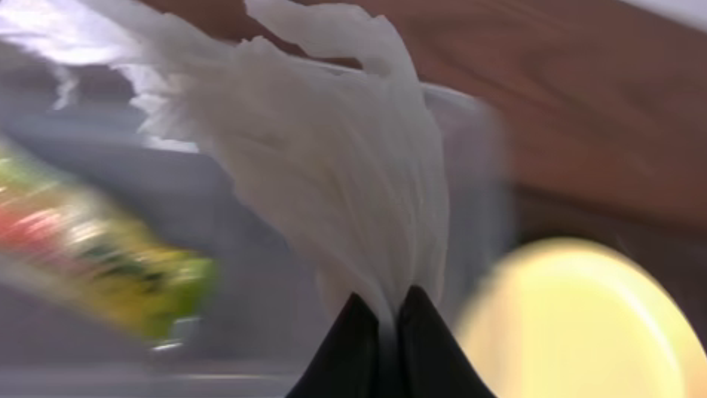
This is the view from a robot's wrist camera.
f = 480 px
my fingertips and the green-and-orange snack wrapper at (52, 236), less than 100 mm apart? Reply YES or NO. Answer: NO
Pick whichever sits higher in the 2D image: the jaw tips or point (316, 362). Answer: the jaw tips
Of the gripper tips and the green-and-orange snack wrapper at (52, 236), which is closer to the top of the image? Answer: the green-and-orange snack wrapper at (52, 236)
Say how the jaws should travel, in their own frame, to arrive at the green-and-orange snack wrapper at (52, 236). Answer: 147 mm left, 60 mm down and 102 mm forward
